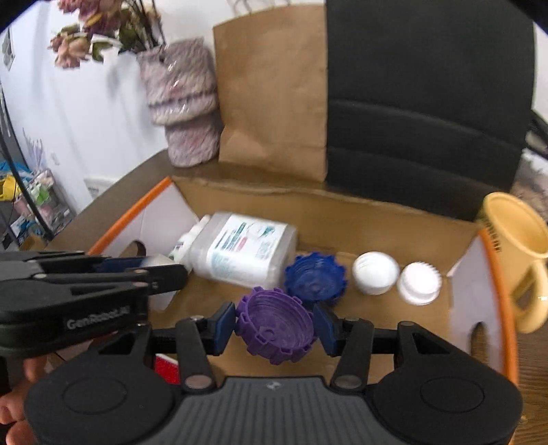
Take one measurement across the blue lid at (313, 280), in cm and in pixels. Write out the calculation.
Real size: about 5.1 cm
Opposite edges: (285, 286), (344, 275)
Apparent size = sqrt((344 - 285)^2 + (286 - 275)^2) = 60 px
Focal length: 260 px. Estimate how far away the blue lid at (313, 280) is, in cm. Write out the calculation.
Depth = focal length * real size / apparent size = 260 * 5.1 / 60 = 22.1 cm
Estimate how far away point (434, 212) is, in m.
0.286
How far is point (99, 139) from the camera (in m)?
0.703
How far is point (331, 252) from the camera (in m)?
0.252
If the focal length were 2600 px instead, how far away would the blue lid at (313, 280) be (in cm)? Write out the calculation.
Depth = focal length * real size / apparent size = 2600 * 5.1 / 60 = 221.0 cm
